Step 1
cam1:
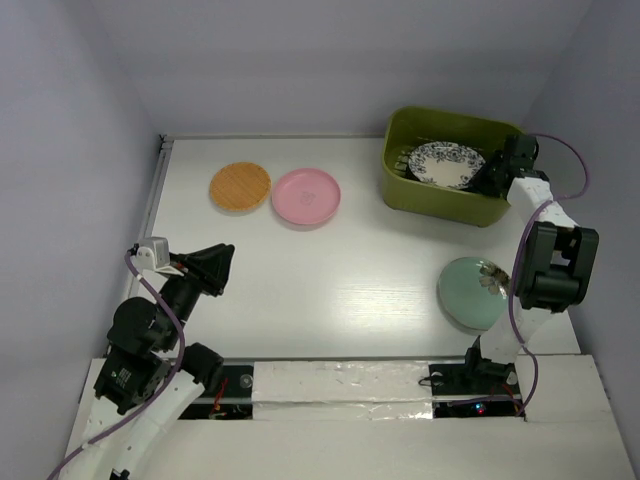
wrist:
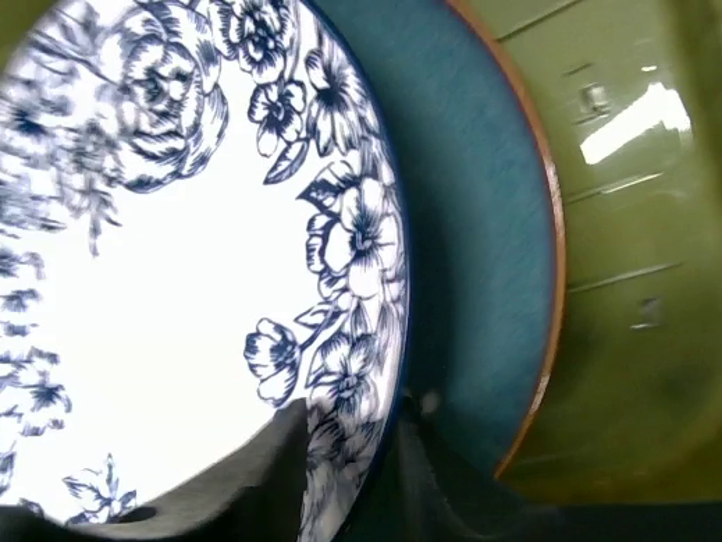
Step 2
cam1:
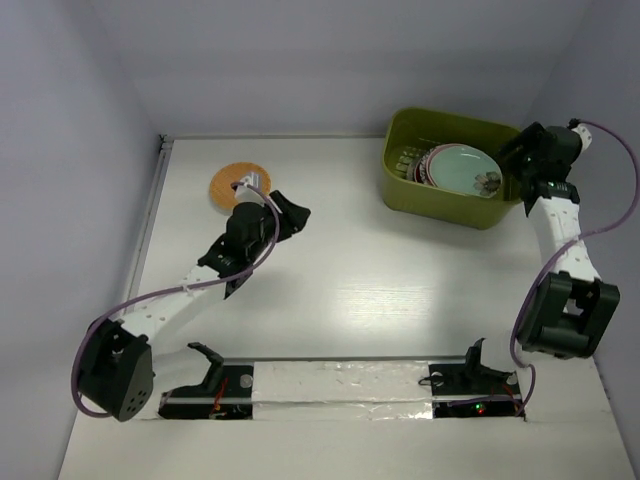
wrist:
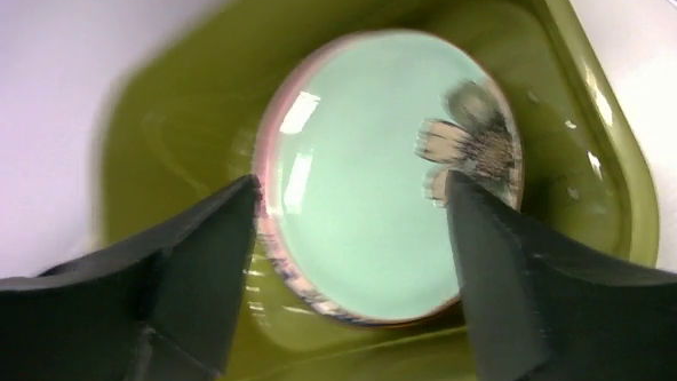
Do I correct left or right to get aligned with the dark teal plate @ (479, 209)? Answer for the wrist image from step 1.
The side of the gripper that the dark teal plate @ (479, 209) is on is the right.
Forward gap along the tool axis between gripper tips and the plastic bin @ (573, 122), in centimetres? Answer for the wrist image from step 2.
The plastic bin @ (573, 122) lies ahead of the gripper tips, along the gripper axis, by 12.3 cm.
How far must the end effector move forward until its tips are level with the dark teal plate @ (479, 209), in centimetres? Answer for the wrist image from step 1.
Projected onto the approach axis, the distance from the fingertips to the dark teal plate @ (479, 209) comes to 4.3 cm.
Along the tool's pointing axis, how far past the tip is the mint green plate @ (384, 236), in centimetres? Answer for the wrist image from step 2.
The remaining forward travel before the fingers are even with the mint green plate @ (384, 236) is 6.0 cm.
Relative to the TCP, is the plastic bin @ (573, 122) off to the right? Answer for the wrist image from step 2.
Yes.
